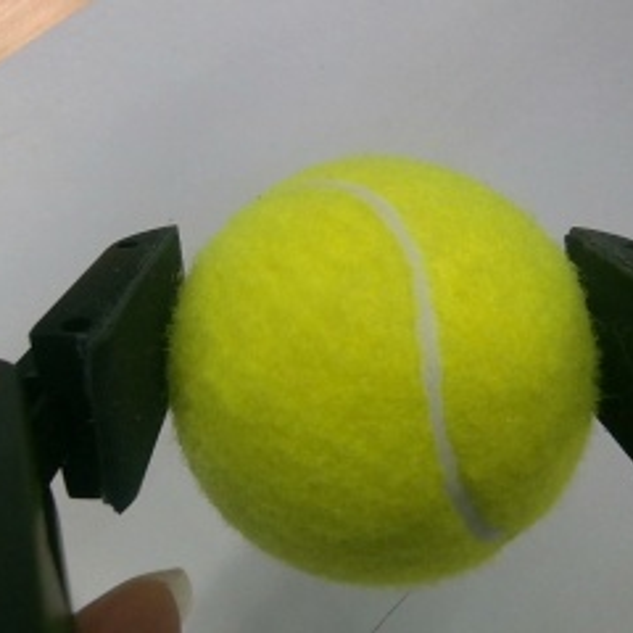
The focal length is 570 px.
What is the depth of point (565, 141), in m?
0.265
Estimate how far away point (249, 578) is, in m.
0.202
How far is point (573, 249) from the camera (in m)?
0.104
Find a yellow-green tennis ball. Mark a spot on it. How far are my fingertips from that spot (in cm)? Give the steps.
Where the fingertips would meet: at (360, 292), depth ≈ 10.8 cm
Yellow-green tennis ball: at (383, 370), depth ≈ 7.7 cm
Forward = object depth - fingertip depth = 7.7 - 10.8 = -3.1 cm
Right of the fingertips ≈ 0.2 cm
Down from the fingertips ≈ 1.2 cm
Distance = sqrt(forward^2 + right^2 + down^2) = sqrt((-3.1)^2 + 0.2^2 + 1.2^2) = 3.3 cm
